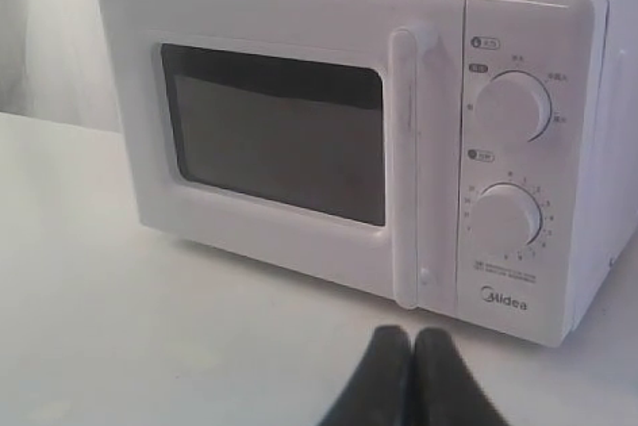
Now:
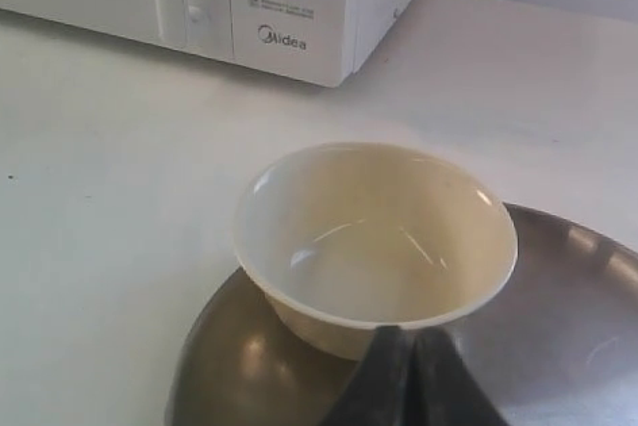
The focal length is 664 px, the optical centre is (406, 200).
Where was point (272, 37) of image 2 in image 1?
[493, 297]
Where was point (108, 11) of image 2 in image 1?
[351, 268]
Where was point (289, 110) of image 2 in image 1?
[508, 367]
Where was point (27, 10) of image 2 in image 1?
[285, 263]
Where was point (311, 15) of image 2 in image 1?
[533, 280]
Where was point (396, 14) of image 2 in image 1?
[612, 263]
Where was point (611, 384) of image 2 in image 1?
out of view
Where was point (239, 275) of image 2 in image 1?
out of view
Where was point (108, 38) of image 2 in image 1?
[346, 286]
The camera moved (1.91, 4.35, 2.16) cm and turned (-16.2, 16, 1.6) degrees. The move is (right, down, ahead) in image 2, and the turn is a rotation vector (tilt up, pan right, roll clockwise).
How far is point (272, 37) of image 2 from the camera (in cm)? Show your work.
In image 1: (493, 297)
Lens distortion: small
Corrected for the turn = (493, 297) rotated by (16.2, -16, -1.6) degrees = (305, 107)
Disparity in y = 107 − 37 = 70 px
Pixels from centre = 107 − 200 = -93 px
Depth = (focal length × move down − pixels from centre × move ahead) / disparity = (664 × 4.35 − (-93) × 2.16) / 70 = (2888.4 − (-200.88)) / 70 = 3089.28 / 70 = 44.1 cm
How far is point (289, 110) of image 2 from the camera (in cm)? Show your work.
In image 1: (508, 367)
Lens distortion: small
Corrected for the turn = (508, 367) rotated by (16.2, -16, -1.6) degrees = (322, 174)
Disparity in y = 174 − 110 = 64 px
Pixels from centre = 174 − 200 = -26 px
Depth = (focal length × move down − pixels from centre × move ahead) / disparity = (664 × 4.35 − (-26) × 2.16) / 64 = (2888.4 − (-56.16)) / 64 = 2944.56 / 64 = 46.0 cm
